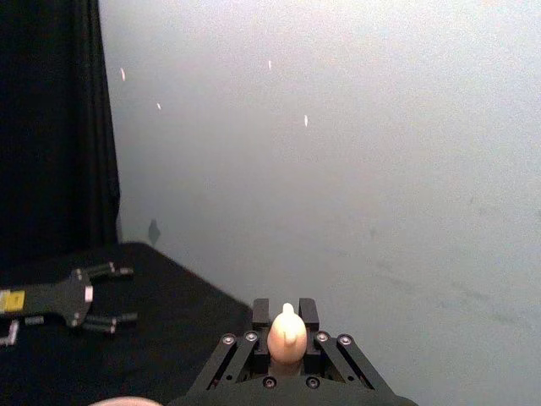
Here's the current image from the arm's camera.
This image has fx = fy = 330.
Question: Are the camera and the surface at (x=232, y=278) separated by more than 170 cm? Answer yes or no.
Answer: no

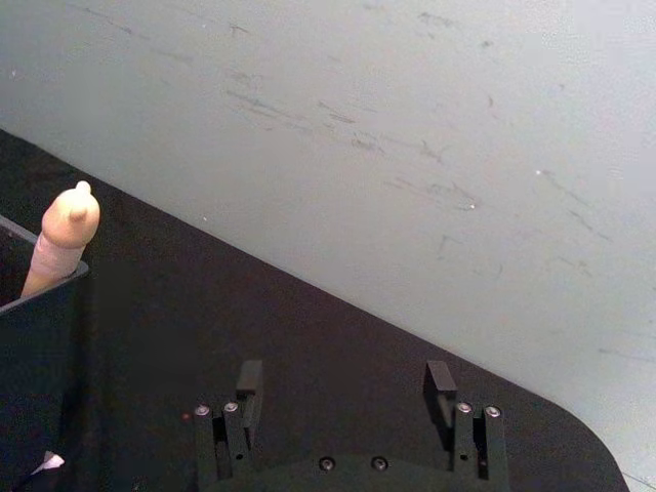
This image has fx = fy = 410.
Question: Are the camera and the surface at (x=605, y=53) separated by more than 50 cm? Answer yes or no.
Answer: no

